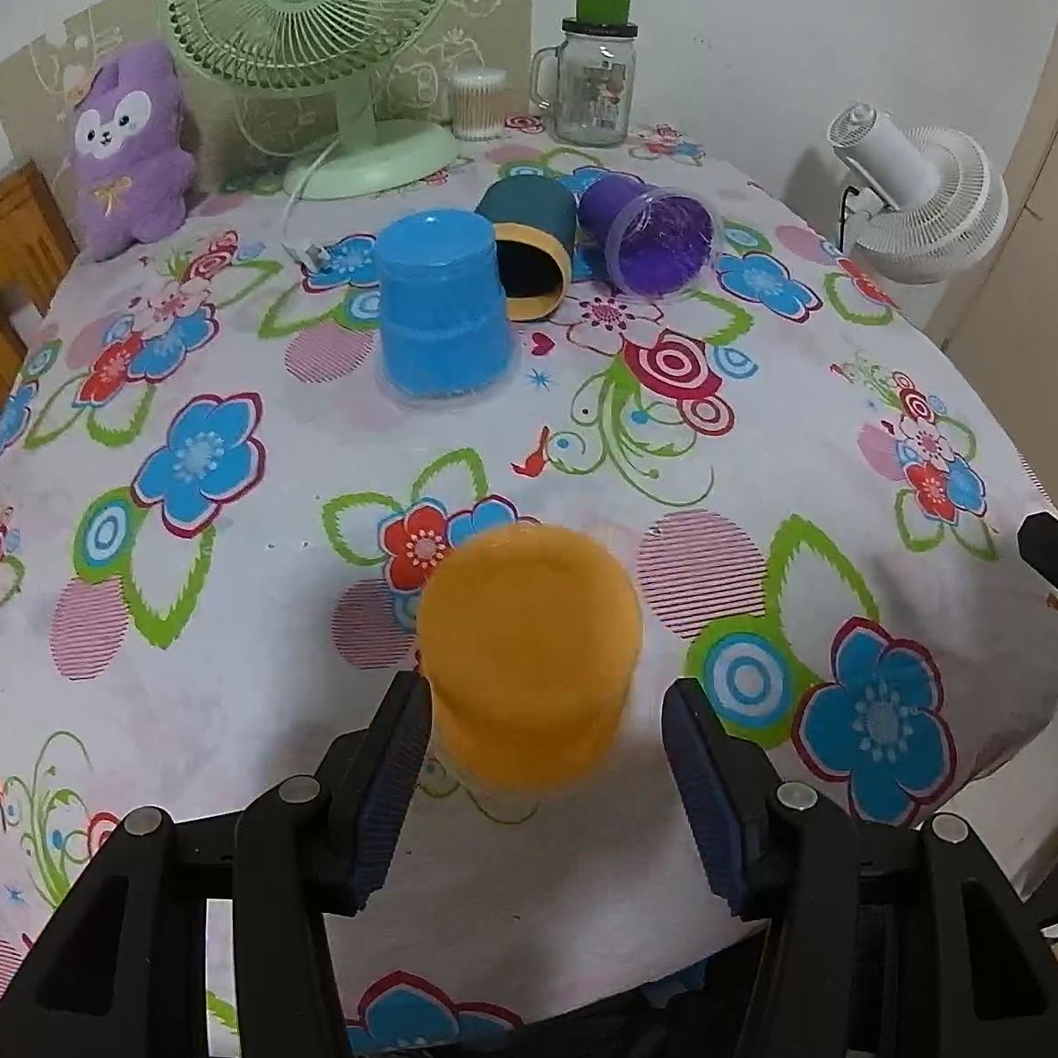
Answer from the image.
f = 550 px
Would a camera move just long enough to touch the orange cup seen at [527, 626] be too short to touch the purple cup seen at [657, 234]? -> yes
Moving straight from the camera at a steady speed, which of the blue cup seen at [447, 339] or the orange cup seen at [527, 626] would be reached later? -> the blue cup
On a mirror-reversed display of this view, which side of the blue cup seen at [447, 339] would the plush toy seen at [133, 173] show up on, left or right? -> right
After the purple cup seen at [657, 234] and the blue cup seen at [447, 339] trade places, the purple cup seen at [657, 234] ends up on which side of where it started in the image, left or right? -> left
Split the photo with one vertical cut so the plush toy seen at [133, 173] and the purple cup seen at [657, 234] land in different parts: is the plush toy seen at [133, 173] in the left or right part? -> left
